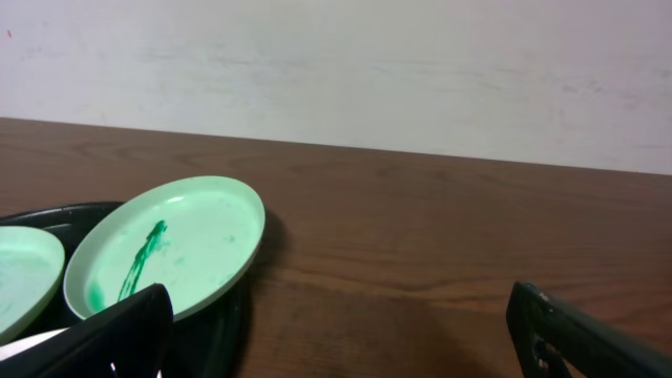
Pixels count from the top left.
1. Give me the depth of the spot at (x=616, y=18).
around 48.5 cm
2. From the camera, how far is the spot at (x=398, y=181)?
around 53.5 cm
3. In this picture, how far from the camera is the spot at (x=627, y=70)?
around 51.5 cm
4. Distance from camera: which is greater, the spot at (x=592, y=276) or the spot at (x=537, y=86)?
the spot at (x=537, y=86)
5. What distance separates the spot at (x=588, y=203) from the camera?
around 49.5 cm
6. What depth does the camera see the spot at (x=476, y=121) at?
around 58.5 cm
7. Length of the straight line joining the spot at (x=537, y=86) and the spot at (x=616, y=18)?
around 12.7 cm
